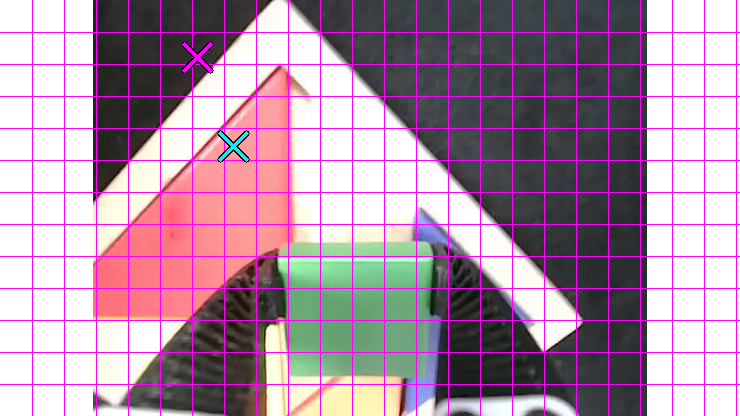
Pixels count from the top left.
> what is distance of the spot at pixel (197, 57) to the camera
Close to 0.123 m.
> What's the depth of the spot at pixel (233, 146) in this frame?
That's 0.125 m.
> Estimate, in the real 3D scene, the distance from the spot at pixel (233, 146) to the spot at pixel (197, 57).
The distance is about 0.024 m.
